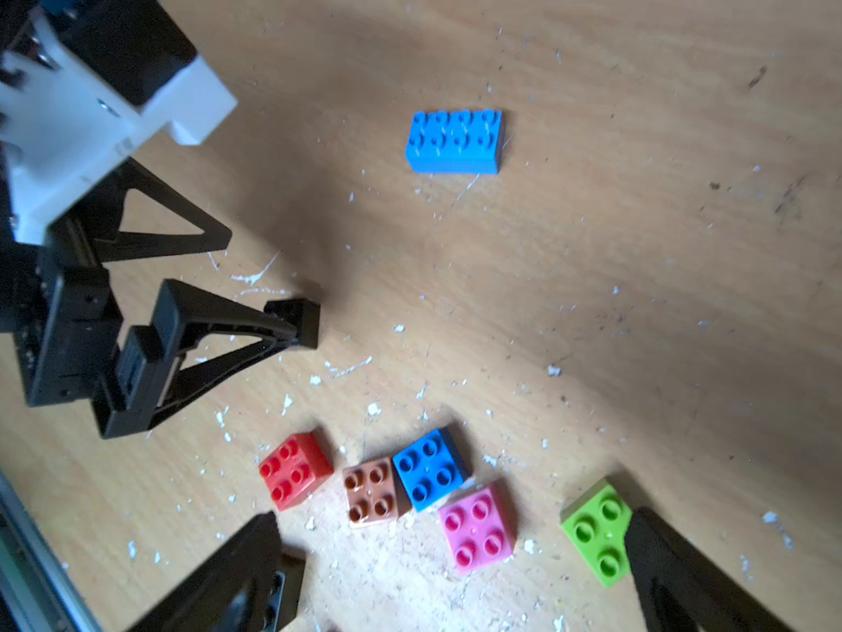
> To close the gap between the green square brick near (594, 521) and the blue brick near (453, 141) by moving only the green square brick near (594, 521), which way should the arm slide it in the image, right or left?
left
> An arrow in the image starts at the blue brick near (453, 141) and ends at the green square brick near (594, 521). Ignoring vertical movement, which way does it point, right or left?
right
